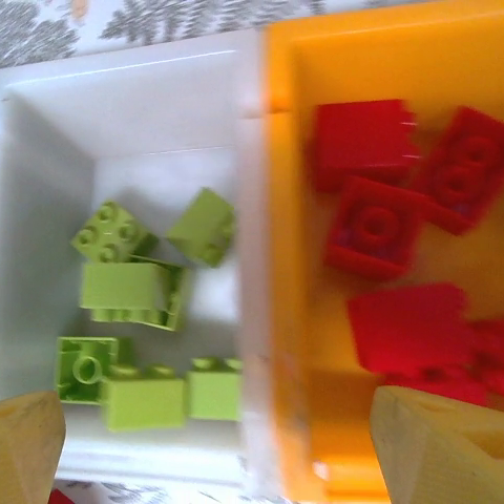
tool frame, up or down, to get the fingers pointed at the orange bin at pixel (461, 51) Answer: Up.
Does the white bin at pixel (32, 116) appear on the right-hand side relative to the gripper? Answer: No.
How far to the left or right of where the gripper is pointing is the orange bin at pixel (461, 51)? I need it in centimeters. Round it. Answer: Right by 9 centimeters.
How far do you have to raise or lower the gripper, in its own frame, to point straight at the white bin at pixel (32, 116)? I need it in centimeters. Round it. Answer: Up by 5 centimeters.
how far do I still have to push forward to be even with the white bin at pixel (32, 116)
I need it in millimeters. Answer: 131 millimeters.
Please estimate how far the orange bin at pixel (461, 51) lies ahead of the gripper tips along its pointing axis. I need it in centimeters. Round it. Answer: 10 centimeters.
